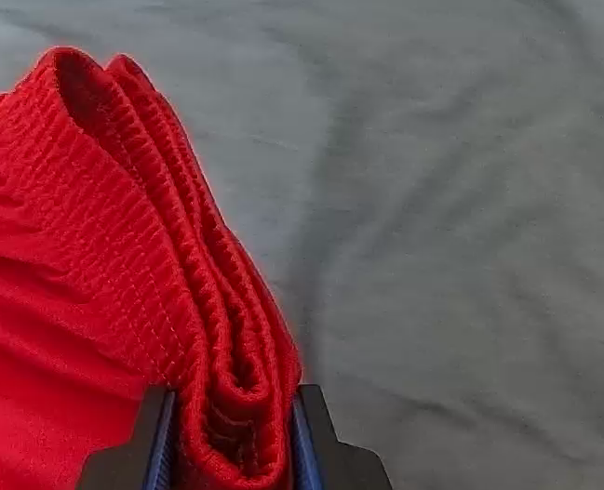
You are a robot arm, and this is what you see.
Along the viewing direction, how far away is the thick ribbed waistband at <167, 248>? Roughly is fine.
0.12 m

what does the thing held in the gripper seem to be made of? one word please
fabric

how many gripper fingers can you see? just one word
two

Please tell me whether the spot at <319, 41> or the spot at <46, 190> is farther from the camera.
The spot at <319, 41>

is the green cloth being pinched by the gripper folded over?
it's folded, but it's red, not green

